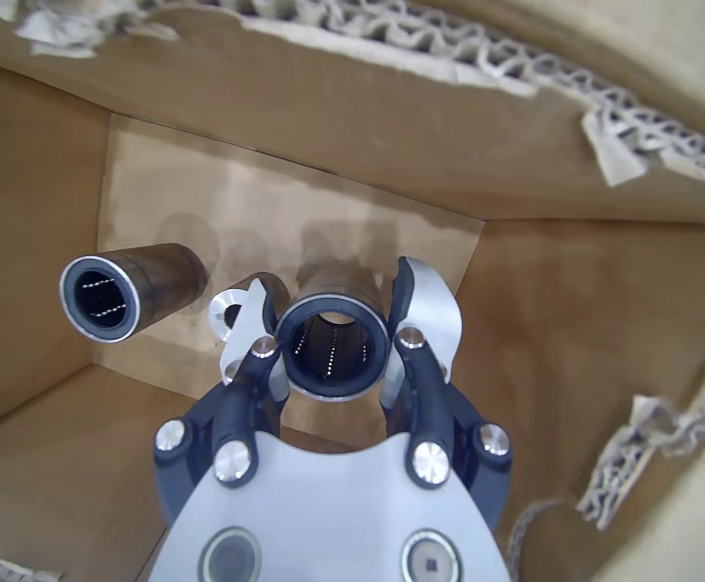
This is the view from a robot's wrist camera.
The camera is separated from the bearing @ (331, 389) by 9.9 cm.
In terms of distance to the camera, between the spot at (538, 184) and the spot at (435, 462) the larger belongs to the spot at (538, 184).
The estimated distance from the bearing @ (331, 389) to the spot at (251, 238) is 13.7 cm.
In camera coordinates, the spot at (312, 446) has a depth of 22.0 cm.
Between the spot at (426, 400) and the spot at (251, 263), the one closer to the camera is the spot at (426, 400).
